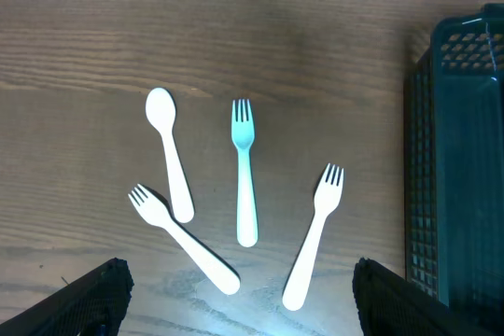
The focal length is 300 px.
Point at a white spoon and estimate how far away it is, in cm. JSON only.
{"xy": [160, 108], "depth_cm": 35.2}
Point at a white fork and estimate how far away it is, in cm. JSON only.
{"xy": [328, 194], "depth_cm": 32.4}
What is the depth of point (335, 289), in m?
0.317
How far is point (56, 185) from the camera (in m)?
0.353
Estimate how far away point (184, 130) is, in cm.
35.0
